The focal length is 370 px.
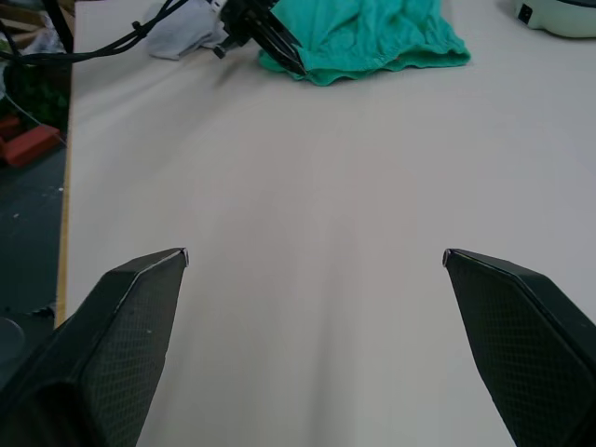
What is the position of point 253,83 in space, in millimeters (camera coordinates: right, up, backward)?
(-48, 148, -391)

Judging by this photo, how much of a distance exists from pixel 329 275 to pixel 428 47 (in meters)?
0.299

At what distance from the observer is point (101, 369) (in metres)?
0.056

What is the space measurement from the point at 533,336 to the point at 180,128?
33.5 cm

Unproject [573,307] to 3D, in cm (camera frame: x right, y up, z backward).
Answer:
(4.9, -1.5, -6.4)

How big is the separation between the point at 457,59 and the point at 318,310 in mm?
328

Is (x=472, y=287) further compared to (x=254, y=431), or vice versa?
(x=254, y=431)

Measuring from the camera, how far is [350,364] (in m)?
0.184

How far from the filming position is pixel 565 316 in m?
0.062

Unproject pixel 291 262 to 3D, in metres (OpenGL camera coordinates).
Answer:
(-0.004, -0.026, -0.229)

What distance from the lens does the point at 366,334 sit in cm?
19.4

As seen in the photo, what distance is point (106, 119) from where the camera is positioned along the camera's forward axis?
1.182 ft

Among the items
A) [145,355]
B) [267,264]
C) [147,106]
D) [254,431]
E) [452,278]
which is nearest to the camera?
[145,355]

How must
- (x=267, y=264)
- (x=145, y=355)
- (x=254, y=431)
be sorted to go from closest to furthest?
1. (x=145, y=355)
2. (x=254, y=431)
3. (x=267, y=264)

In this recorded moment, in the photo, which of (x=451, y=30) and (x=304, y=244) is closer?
(x=304, y=244)

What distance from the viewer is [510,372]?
71mm

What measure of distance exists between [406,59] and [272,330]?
326 millimetres

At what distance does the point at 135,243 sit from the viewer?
0.249 metres

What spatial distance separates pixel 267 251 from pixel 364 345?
8.4 cm

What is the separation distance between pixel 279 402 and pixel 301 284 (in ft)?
0.220

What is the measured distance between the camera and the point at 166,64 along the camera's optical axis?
43.2 centimetres

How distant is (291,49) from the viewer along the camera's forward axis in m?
0.369
